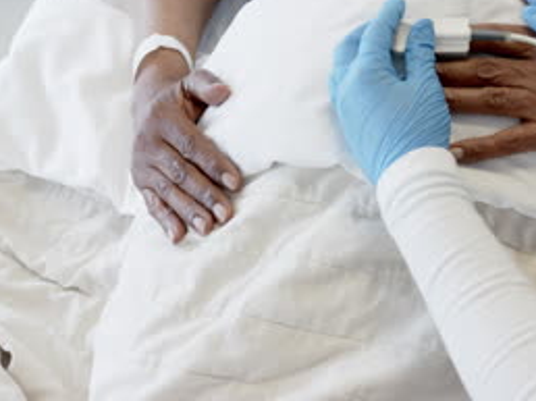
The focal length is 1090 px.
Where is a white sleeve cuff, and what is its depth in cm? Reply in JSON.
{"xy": [410, 173], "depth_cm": 93.7}
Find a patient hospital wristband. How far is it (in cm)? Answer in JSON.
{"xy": [156, 46], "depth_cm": 127.0}
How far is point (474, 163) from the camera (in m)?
1.02
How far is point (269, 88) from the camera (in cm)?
105.9
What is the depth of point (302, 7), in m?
1.09
